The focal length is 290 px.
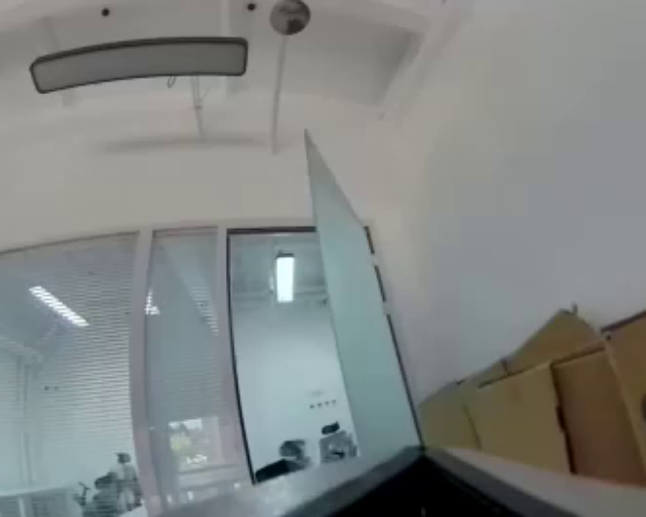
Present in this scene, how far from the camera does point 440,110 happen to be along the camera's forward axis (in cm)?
163.5

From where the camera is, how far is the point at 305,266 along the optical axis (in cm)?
168.8

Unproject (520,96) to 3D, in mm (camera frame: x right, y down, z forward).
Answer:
(783, -736, 1021)

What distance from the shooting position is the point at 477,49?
1.321 metres

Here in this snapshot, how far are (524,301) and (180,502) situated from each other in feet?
5.431

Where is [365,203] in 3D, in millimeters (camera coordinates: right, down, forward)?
(274, -366, 1953)

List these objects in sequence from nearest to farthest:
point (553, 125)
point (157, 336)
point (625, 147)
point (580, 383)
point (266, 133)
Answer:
point (580, 383)
point (625, 147)
point (553, 125)
point (157, 336)
point (266, 133)

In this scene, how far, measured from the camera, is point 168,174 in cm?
183.6

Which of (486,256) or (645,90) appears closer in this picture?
(645,90)

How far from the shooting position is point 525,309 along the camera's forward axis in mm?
919

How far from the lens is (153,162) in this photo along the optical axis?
1869 millimetres

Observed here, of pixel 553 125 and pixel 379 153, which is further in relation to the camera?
pixel 379 153

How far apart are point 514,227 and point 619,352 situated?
757 millimetres

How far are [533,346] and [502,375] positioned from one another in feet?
0.484

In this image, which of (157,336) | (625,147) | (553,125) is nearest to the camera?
(625,147)

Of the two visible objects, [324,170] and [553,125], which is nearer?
[553,125]

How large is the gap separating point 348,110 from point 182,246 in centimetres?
173.8

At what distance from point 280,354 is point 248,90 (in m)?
2.068

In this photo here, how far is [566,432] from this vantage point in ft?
1.525

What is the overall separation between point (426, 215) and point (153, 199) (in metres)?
1.597

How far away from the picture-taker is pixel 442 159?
1.581 metres

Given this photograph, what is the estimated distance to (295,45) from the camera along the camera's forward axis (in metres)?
2.050

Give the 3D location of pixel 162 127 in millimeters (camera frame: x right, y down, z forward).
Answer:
(-1143, -921, 2033)
